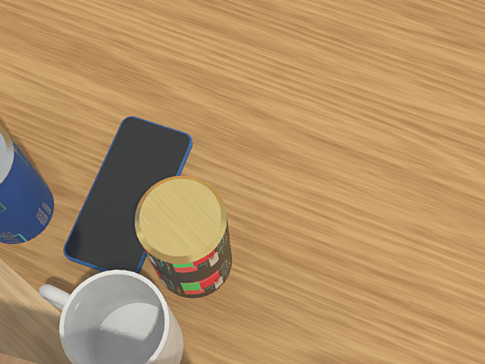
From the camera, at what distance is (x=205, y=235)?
1.646 feet

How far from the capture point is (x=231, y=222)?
2.077 feet

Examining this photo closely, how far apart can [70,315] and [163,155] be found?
189 millimetres

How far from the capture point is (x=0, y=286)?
614mm

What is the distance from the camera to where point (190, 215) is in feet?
1.664

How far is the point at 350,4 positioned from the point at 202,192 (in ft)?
1.002

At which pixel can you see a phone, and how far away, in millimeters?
[120,193], 636 millimeters

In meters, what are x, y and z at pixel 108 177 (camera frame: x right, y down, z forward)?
(-0.120, -0.004, 0.642)

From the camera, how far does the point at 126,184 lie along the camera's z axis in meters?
0.639

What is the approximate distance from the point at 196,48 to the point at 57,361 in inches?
12.52

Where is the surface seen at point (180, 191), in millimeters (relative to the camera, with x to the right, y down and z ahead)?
(-44, 7, 514)

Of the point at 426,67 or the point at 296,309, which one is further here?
the point at 426,67

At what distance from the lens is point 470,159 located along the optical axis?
2.135ft

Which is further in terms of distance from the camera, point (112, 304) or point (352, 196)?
point (352, 196)

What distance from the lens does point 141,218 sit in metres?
0.507

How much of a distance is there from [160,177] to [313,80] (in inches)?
6.85

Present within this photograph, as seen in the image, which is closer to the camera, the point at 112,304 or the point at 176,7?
the point at 112,304

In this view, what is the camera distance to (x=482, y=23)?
703mm
